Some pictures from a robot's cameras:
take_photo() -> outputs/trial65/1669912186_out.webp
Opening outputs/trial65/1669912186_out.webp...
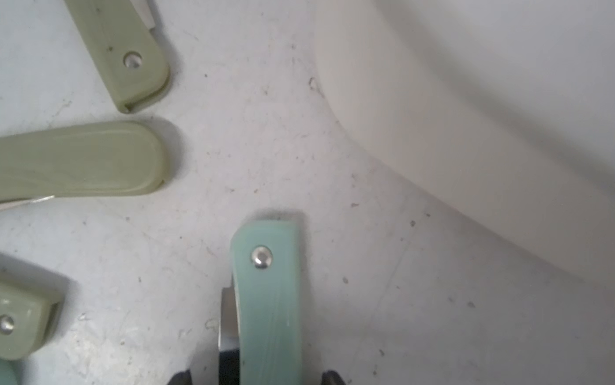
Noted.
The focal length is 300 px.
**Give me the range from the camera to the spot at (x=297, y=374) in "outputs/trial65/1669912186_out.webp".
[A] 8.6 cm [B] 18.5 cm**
A

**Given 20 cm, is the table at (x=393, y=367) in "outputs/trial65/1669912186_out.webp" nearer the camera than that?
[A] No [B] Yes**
B

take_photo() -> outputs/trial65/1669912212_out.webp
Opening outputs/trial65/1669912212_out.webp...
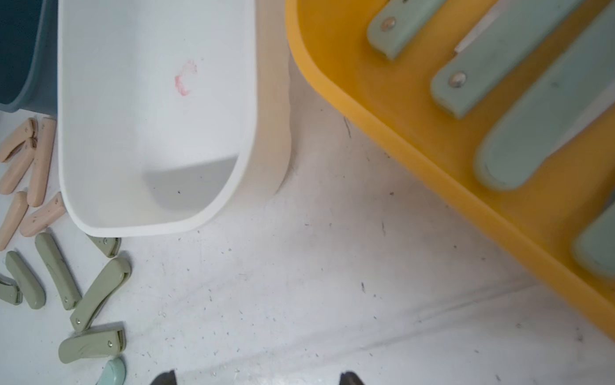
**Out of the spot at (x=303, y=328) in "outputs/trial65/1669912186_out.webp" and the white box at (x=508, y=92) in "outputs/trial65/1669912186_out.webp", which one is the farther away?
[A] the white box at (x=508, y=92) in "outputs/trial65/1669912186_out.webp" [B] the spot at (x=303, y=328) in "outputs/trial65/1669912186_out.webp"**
A

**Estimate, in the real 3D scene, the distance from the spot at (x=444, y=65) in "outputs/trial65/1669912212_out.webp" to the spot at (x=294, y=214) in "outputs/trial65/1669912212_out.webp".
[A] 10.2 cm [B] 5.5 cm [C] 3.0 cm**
A

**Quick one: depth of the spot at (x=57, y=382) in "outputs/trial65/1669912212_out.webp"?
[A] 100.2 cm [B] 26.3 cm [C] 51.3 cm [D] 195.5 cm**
B

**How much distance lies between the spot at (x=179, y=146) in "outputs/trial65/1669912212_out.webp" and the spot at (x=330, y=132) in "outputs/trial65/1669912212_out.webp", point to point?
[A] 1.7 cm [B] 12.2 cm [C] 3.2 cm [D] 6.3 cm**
B

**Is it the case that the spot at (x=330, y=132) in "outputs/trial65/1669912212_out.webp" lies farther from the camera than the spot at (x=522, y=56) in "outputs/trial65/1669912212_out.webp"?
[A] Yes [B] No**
A

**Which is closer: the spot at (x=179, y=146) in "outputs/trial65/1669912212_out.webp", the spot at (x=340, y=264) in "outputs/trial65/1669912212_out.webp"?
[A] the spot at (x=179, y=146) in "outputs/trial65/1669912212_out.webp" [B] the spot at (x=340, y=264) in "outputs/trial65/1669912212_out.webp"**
B

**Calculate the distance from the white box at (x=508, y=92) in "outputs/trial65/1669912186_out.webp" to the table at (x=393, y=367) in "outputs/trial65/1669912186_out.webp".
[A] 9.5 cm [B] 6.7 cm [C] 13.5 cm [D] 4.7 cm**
A

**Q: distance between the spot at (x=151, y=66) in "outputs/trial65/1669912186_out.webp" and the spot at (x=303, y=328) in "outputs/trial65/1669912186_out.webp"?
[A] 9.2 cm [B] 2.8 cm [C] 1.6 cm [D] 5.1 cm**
A

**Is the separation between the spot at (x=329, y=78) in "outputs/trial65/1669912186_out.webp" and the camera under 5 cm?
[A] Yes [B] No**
B

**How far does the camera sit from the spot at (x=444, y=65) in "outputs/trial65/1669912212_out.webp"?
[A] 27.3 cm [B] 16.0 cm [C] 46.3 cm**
B

